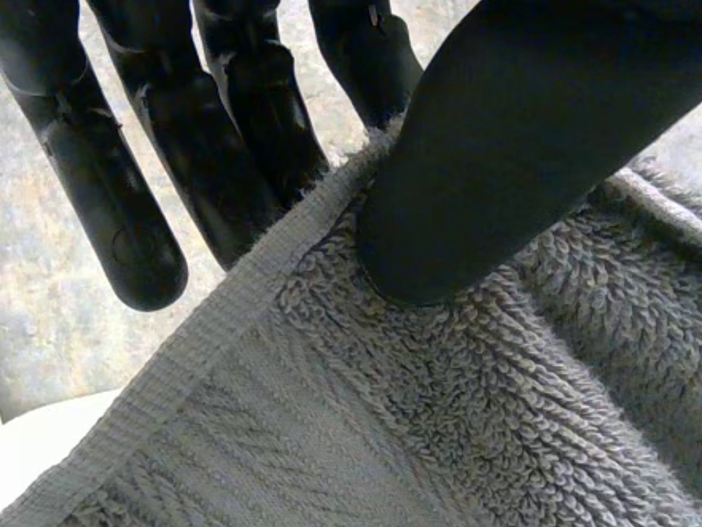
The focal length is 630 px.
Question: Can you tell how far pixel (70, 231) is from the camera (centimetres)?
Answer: I'd estimate 63.6cm.

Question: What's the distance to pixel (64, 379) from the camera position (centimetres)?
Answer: Maybe 65.8cm.

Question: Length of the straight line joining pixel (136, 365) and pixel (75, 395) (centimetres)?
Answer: approx 7.3cm

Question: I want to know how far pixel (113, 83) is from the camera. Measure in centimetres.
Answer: Around 61.8cm.

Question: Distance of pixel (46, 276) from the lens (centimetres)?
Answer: Looks like 64.0cm.

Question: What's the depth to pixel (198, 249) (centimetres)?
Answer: That's 65.5cm.

